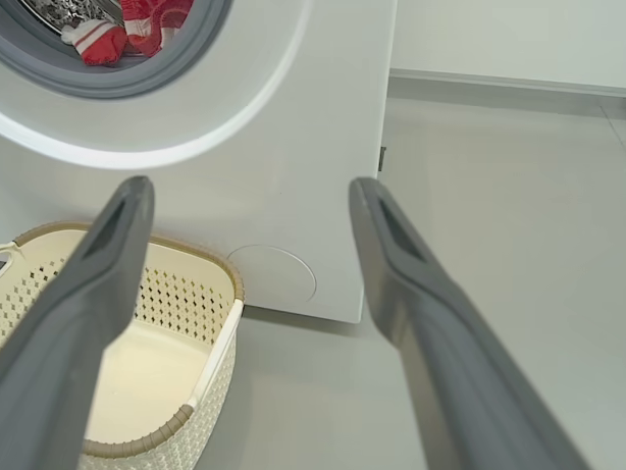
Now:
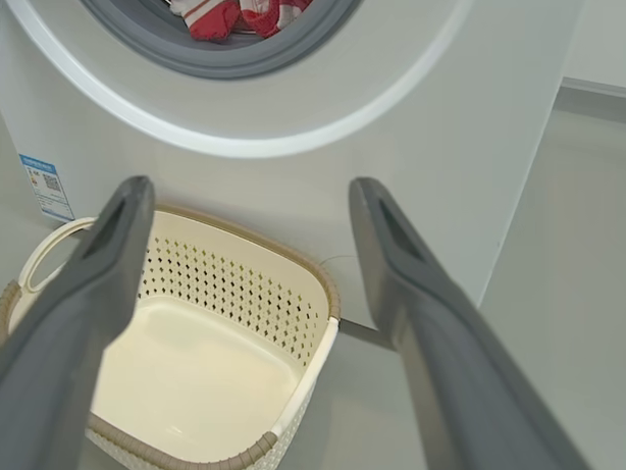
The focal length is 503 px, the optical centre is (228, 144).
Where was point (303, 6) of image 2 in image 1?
[179, 27]
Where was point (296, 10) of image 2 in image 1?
[176, 31]
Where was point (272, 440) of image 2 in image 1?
[189, 412]
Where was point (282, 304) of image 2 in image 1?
[189, 296]
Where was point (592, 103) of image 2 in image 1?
[460, 92]
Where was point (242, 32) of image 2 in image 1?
[130, 54]
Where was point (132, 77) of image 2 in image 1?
[31, 106]
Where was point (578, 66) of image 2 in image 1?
[443, 61]
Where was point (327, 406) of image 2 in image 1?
[247, 386]
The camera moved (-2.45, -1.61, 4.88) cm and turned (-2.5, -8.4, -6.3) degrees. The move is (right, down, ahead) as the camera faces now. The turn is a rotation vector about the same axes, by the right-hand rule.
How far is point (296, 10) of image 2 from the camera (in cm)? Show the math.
Same point in image 1: (176, 31)
Lens distortion: small
With the camera's turn undone = (176, 31) rotated by (2.5, 8.4, 6.3) degrees = (264, 7)
Shift in x = 264 - 296 = -32 px
Pixels from centre = 264 - 228 = 36 px
Depth = (focal length × move right - pixels from centre × move ahead) / shift = (503 × (-2.45) - 36 × 4.88) / (-32) = (-1232.35 - 175.68) / (-32) = -1408.03 / (-32) = 44.0 cm
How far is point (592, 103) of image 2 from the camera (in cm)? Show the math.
Same point in image 1: (460, 92)
Lens distortion: too large to triangulate
Depth by eye ≈ 88.9 cm
